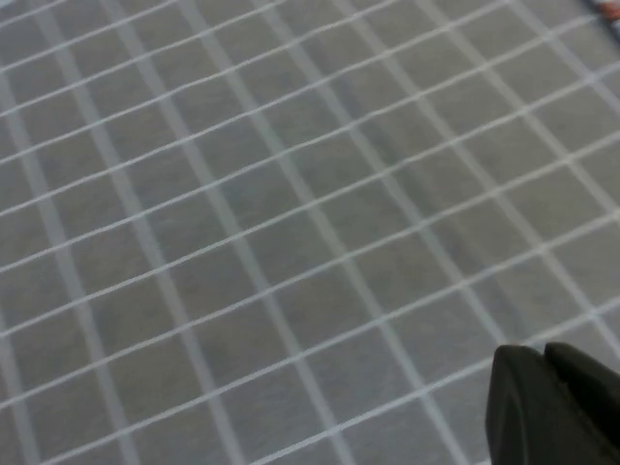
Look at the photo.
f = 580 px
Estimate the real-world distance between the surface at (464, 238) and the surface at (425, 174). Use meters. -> It's about 0.05 m.
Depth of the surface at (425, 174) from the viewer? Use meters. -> Depth: 0.36 m.
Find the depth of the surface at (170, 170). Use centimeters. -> It's 38 cm away.
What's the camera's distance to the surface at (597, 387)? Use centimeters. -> Roughly 9 cm.
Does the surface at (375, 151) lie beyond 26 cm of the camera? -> Yes.
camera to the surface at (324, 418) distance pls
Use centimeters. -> It's about 30 cm away.
